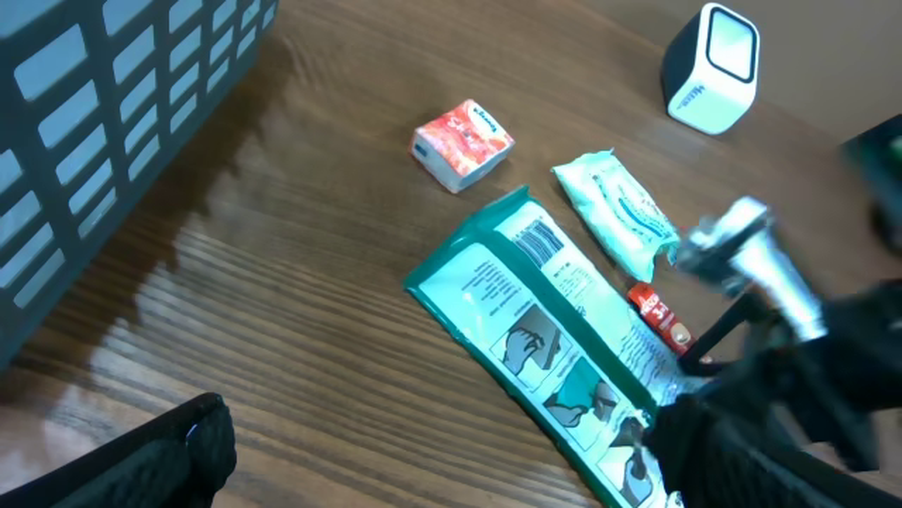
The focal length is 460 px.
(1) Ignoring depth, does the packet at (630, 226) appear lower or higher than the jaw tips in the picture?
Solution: higher
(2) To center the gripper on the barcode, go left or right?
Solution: right
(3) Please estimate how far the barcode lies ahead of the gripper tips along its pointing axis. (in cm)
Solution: 24.6 cm
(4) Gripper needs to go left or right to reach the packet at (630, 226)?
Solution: right
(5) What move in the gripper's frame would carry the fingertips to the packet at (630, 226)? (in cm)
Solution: right 15.1 cm / down 7.6 cm / forward 28.7 cm
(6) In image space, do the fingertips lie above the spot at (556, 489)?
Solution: yes
